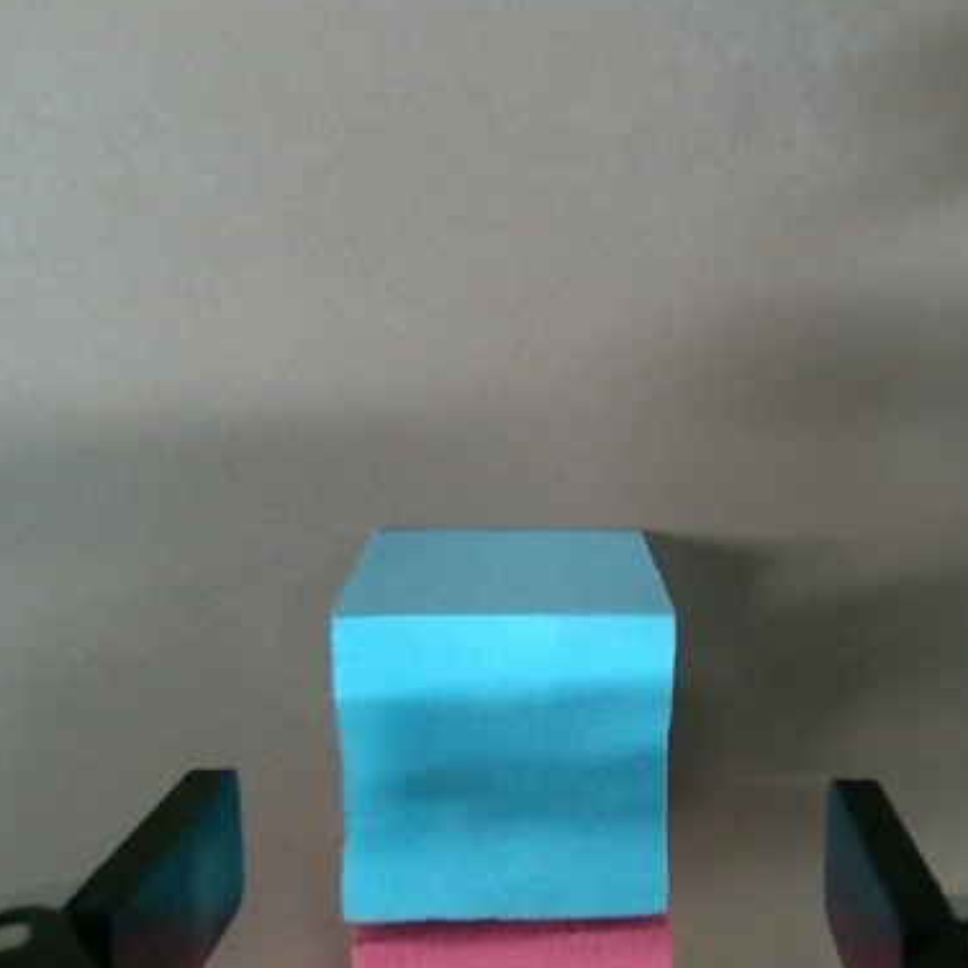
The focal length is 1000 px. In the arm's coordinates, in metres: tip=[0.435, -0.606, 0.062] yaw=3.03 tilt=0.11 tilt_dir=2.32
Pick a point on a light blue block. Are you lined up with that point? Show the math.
Light blue block: pixel (501, 658)
Going straight down, the gripper lands at: (535, 807)
Gap right in the picture ≈ -0.005 m
Gap up in the picture ≈ 0.028 m
Picture right, in the arm's axes = (cos(yaw), sin(yaw)) = (cos(3.03), sin(3.03)) = (-0.994, 0.111)
Picture up, in the arm's axes = (-sin(yaw), cos(yaw)) = (-0.111, -0.994)
Move = gap right × picture right + gap up × picture up = -0.005 × (-0.994, 0.111) + 0.028 × (-0.111, -0.994) = (0.002, -0.028) m
New position = tip + move = (0.435, -0.606) + (0.002, -0.028) = (0.437, -0.634) m
Distance to move = √(0.002² + (-0.028)²) = 0.028 m
Lined up (within 0.02 m)? 0.028 ≥ 0.02, so no
